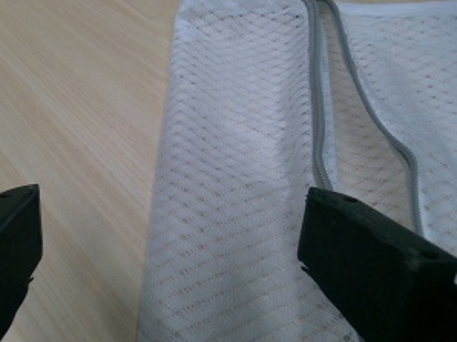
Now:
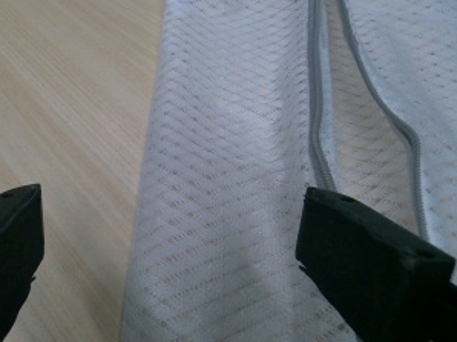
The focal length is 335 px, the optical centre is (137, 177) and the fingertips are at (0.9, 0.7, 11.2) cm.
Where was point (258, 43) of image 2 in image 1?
[262, 66]
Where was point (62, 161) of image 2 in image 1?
[77, 178]
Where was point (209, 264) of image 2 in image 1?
[219, 277]
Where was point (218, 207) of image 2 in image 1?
[227, 223]
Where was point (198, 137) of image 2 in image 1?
[207, 156]
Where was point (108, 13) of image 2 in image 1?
[119, 37]
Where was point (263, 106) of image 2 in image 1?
[268, 126]
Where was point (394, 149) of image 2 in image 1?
[392, 168]
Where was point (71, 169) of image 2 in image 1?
[86, 185]
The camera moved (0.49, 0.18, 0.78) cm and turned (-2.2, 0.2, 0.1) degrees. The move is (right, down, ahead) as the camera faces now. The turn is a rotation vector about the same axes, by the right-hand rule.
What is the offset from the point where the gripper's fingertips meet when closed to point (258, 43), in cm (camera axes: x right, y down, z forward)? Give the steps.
Same point in image 1: (262, 66)
Lens distortion: small
Corrected for the turn = (262, 66) rotated by (2.2, -0.2, -0.1) degrees = (262, 51)
Shift in y = 51 - 43 = 8 px, too small to triangulate
Estimated depth ≈ 17.8 cm
Right of the camera = (x - centre x) · depth / focal length = (258 - 137) · 17.8 / 335 = 6.4 cm
Down from the camera = (y - centre y) · depth / focal length = (43 - 177) · 17.8 / 335 = -7.1 cm
Offset = (right, down, depth) - fingertips = (6.4, -7.1, 17.8) - (0.9, 0.7, 11.2) = (5.5, -7.8, 6.6) cm
Between the fingers? no
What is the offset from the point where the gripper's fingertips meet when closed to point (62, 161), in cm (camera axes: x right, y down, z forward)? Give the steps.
Same point in image 1: (77, 178)
Lens distortion: small
Corrected for the turn = (77, 178) rotated by (2.2, -0.2, -0.1) degrees = (76, 165)
Shift in x = 76 - 62 = 14 px
Pixels from centre = 76 - 137 = -61 px
Depth = (focal length · move right - pixels from centre · move ahead) / shift = (335 · 0.49 - (-61) · 0.78) / 14 = (164.15 - (-47.58)) / 14 = 211.73 / 14 = 15.1 cm
Right of the camera = (x - centre x) · depth / focal length = (62 - 137) · 15.1 / 335 = -3.4 cm
Down from the camera = (y - centre y) · depth / focal length = (161 - 177) · 15.1 / 335 = -0.7 cm
Offset = (right, down, depth) - fingertips = (-3.4, -0.7, 15.1) - (0.9, 0.7, 11.2) = (-4.3, -1.4, 3.9) cm
Between the fingers? no
